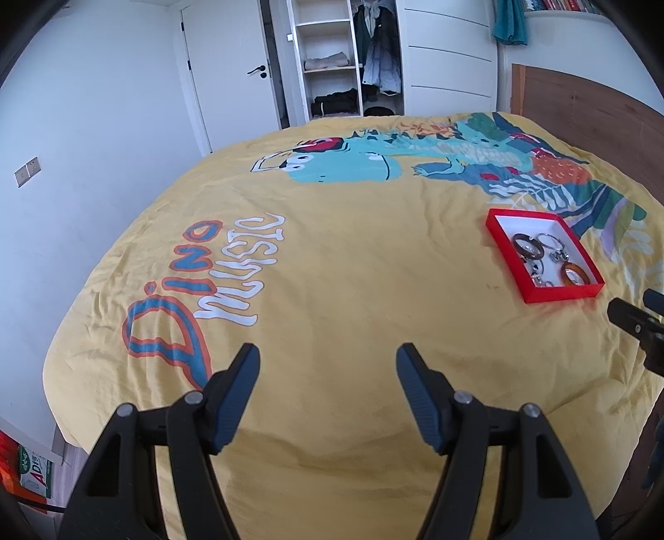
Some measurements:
Q: How far away from the viewer does the point at (543,344) sit? Round it.
A: About 24 cm
Q: Which is the more distant of the point at (158,310) and the point at (389,356)?
A: The point at (158,310)
Q: The point at (462,238) farther than the point at (435,408) by? Round it.
A: About 34 cm
Q: depth check: the point at (351,218) beyond the point at (277,87)? Return a boolean.
A: False
Q: Taking depth into account, what's the distance between the point at (462,238) and the point at (543,344)? Round it.
A: About 24 cm
Q: Report the point-to-point distance between the point at (389,356) and the point at (158,310). Round it.
A: About 36 cm
